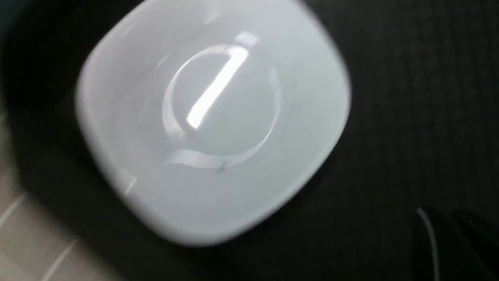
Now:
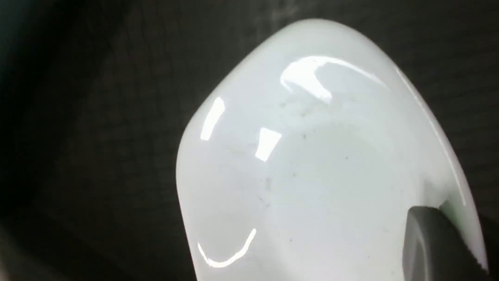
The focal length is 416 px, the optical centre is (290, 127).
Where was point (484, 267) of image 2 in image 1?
on the gripper
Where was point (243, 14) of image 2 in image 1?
out of view
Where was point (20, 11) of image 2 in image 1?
out of view
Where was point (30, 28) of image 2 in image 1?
out of view
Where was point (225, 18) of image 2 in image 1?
out of view
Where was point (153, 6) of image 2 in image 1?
out of view
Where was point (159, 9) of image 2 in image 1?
out of view
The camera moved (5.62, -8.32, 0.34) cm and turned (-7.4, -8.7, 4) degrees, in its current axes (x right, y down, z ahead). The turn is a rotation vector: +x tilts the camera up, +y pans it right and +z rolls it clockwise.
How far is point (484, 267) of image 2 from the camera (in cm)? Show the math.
Same point in image 1: it moves with the camera, so can't triangulate
Depth ~ 8.7 cm
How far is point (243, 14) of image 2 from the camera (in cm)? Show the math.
Same point in image 1: out of view, so can't triangulate
Depth ~ 22.5 cm
